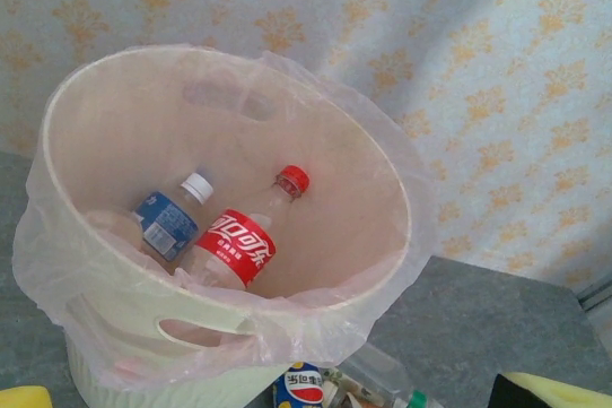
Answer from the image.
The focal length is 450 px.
After rotating the image 180 degrees, would the white cap seen at <197, 185> be shown higher than the red-capped bottle seen at <235, 249>? -> No
Rotate this image 180 degrees: would the red-capped bottle seen at <235, 249> then appear higher than the white cap seen at <197, 185>? -> Yes
